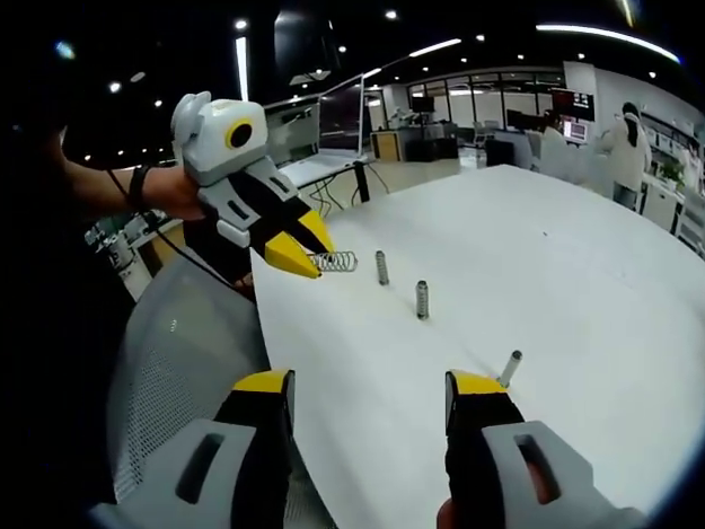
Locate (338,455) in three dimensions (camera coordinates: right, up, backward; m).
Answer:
(-0.016, -0.185, -0.178)

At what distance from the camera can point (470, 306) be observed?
30.3 centimetres

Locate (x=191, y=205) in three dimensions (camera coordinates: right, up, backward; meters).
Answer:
(-0.170, 0.062, -0.204)

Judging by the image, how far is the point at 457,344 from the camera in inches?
10.17

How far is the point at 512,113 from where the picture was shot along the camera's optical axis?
3461 mm

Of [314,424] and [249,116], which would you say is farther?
[314,424]

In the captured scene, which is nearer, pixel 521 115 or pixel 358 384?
pixel 358 384

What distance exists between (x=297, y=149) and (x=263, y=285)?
235.81 inches

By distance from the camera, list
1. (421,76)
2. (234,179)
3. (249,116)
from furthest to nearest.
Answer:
(421,76) > (234,179) > (249,116)

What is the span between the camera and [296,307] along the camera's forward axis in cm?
38.2

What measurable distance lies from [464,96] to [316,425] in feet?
21.80

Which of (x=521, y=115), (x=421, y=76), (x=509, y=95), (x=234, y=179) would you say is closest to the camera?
(x=234, y=179)

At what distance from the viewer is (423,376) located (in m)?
0.24

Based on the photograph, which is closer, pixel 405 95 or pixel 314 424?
pixel 314 424

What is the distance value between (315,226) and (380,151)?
5.57 meters

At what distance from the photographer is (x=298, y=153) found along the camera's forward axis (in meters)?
5.52

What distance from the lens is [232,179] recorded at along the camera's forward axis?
194mm

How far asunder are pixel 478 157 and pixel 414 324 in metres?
5.37

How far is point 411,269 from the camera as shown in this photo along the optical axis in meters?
0.40

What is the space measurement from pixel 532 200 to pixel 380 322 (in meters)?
0.63

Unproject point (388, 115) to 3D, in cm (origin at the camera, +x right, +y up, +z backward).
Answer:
(88.1, 385.3, -526.0)

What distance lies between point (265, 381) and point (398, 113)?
19.982 ft

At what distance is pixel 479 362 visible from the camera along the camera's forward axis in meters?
0.23
